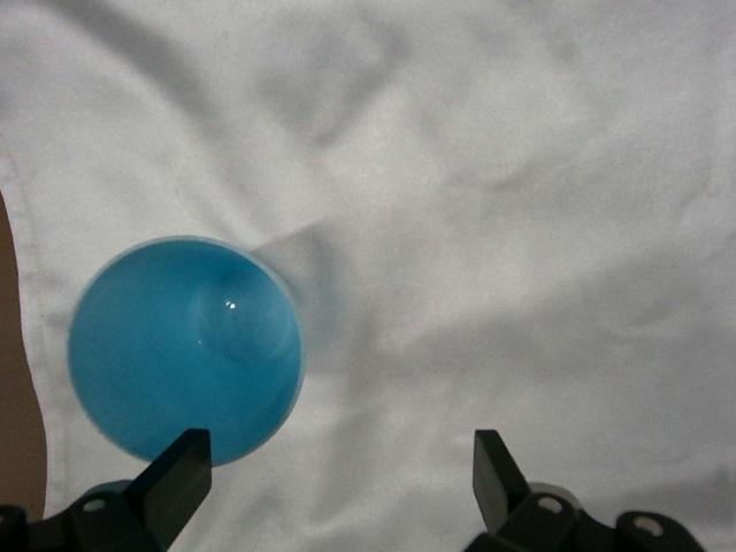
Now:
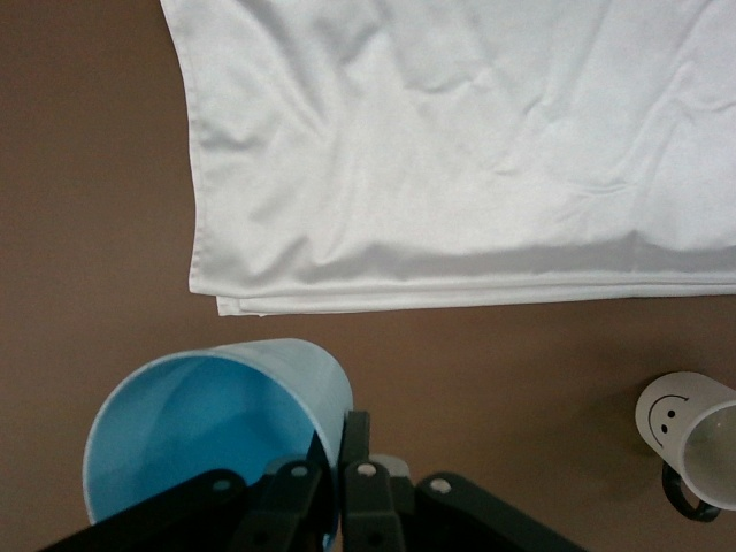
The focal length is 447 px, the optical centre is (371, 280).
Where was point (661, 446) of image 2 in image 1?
out of view
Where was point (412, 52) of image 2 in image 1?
[454, 118]
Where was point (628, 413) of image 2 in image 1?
out of view
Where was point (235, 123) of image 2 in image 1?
hidden
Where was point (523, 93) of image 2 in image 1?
[673, 182]
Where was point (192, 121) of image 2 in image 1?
[28, 275]
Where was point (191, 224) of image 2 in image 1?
[39, 476]
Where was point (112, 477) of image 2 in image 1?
moved
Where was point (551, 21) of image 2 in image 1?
[712, 45]
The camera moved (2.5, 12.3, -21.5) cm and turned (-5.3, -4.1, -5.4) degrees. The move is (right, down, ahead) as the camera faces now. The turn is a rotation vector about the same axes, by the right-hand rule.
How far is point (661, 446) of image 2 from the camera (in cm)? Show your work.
In image 1: out of view, so can't triangulate
Depth by eye ≈ 39.9 cm
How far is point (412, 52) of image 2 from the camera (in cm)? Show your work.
In image 1: (454, 118)
Lens distortion: small
With the camera's turn undone = (454, 118) rotated by (5.3, 4.1, 5.4) degrees = (509, 77)
Disparity in x = 509 - 412 = 97 px
Pixels from centre = 509 - 371 = 138 px
Depth = (focal length * move right - pixels from centre * move ahead) / disparity = (447 * 2.5 - 138 * (-21.5)) / 97 = (1117.5 - (-2967)) / 97 = 4084.5 / 97 = 42.1 cm
